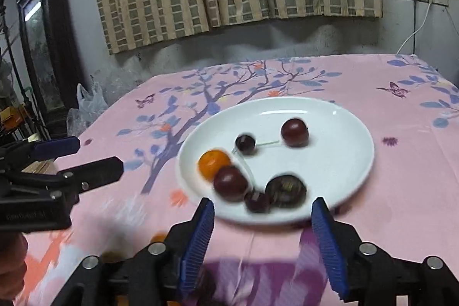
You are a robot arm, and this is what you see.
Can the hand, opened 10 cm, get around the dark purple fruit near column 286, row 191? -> yes
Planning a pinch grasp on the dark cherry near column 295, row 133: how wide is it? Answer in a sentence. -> The dark cherry near column 295, row 133 has a width of 3.5 cm.
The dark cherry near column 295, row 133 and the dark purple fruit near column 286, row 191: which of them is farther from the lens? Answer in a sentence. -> Checking the dark cherry near column 295, row 133 against the dark purple fruit near column 286, row 191, the farther from the camera turns out to be the dark cherry.
